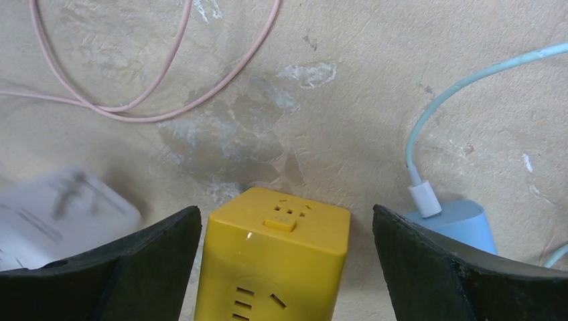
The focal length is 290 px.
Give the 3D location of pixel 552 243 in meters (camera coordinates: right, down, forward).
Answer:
(0.131, 0.040, 0.143)

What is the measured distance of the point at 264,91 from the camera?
166 millimetres

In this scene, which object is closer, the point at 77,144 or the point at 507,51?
the point at 507,51

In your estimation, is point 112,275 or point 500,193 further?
point 500,193

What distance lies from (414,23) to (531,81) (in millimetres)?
61

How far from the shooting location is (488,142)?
0.144 meters

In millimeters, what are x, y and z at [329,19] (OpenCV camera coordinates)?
(21, -77, 152)

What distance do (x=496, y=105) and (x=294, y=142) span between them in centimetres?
10.3

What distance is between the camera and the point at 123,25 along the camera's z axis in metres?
0.180

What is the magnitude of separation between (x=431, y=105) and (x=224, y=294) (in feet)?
0.436

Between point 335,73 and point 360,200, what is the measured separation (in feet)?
0.233

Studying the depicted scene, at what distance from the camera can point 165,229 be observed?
0.351 ft

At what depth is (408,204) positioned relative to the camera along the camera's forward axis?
0.514 ft

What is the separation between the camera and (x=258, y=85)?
166mm

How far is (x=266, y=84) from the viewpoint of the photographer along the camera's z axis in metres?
0.165

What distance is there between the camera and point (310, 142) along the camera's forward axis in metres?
0.164

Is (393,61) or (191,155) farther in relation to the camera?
(191,155)

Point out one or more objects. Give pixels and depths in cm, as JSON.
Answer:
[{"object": "yellow socket cube", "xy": [274, 261], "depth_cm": 11.4}, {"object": "light blue power bank", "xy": [455, 221], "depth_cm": 12.9}]
